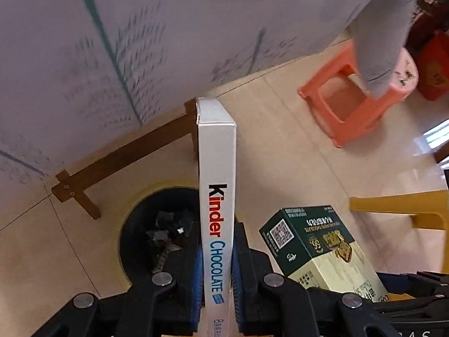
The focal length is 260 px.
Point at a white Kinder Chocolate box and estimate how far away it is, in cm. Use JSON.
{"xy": [216, 176], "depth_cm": 8.5}
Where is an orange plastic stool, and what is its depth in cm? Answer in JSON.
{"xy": [350, 102], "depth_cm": 82.0}
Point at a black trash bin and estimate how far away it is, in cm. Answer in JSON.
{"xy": [154, 234], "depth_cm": 57.9}
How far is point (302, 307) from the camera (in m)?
0.063
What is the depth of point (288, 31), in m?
0.172
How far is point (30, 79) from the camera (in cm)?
8.9
